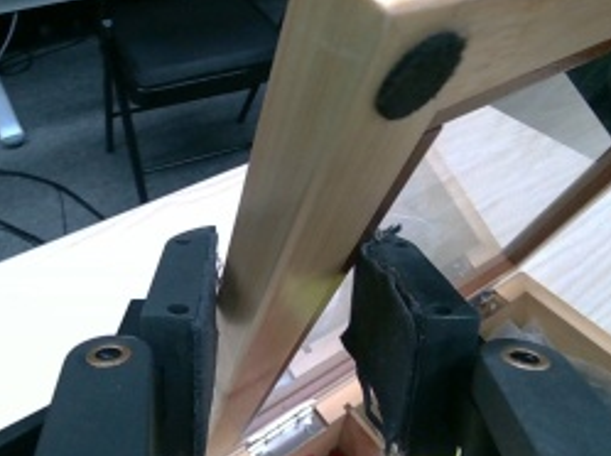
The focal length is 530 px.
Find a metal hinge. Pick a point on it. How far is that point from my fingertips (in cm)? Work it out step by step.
Where the fingertips would meet: at (287, 283), depth: about 11.4 cm
Metal hinge: at (280, 437), depth: about 24.7 cm
Ahead = object depth - fingertip depth = 24.7 - 11.4 = 13.3 cm
Right of the fingertips: about 0.8 cm
Down from the fingertips: about 8.0 cm
Total distance = sqrt(ahead^2 + right^2 + down^2) = sqrt(13.3^2 + 0.8^2 + 8.0^2) = 15.5 cm
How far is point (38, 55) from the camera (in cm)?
204.3
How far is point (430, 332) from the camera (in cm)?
7.4
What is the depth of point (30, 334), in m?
0.374
